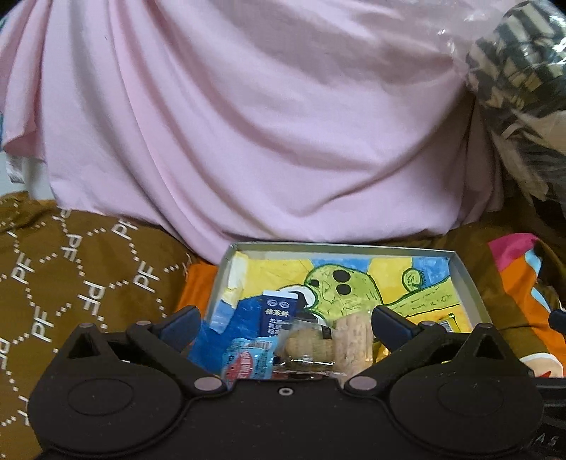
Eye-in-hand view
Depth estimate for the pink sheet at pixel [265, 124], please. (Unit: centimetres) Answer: 33.5 centimetres
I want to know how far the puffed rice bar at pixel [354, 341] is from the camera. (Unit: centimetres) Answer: 24.7 centimetres
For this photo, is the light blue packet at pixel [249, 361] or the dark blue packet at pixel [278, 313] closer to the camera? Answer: The light blue packet
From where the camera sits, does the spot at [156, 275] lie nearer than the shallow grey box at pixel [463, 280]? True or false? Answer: True
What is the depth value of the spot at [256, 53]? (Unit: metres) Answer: 0.300 metres
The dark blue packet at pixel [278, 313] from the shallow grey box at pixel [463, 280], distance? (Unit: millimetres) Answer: 273 millimetres
